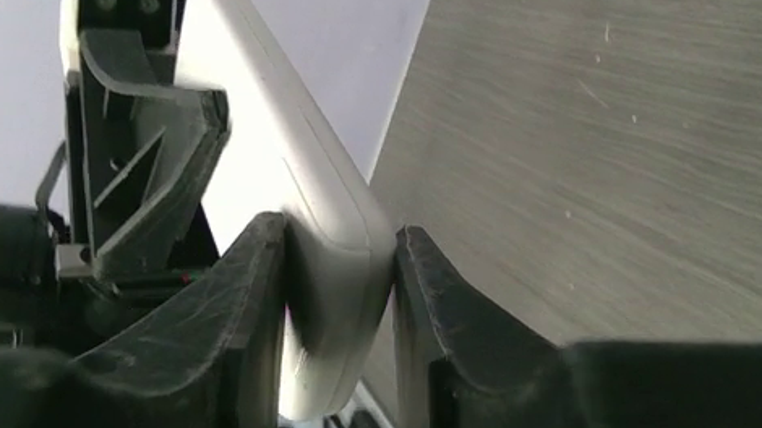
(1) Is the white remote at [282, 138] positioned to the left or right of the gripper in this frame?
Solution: left
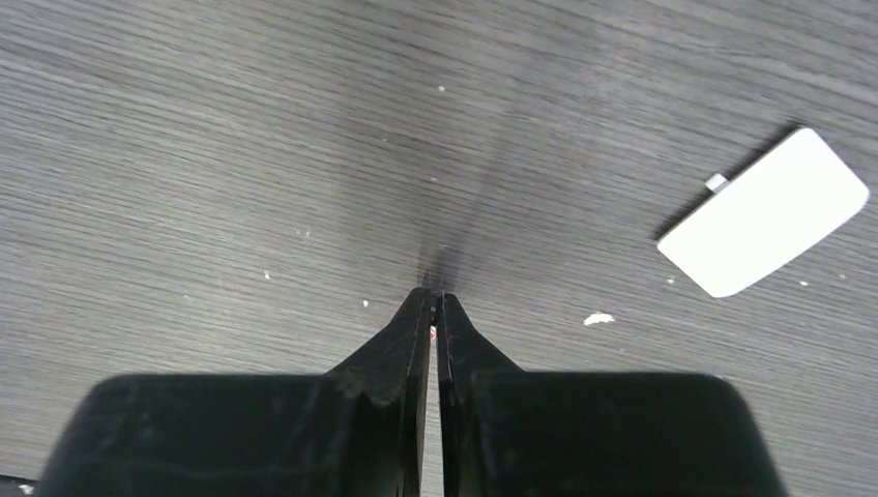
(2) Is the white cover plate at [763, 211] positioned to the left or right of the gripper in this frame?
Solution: right
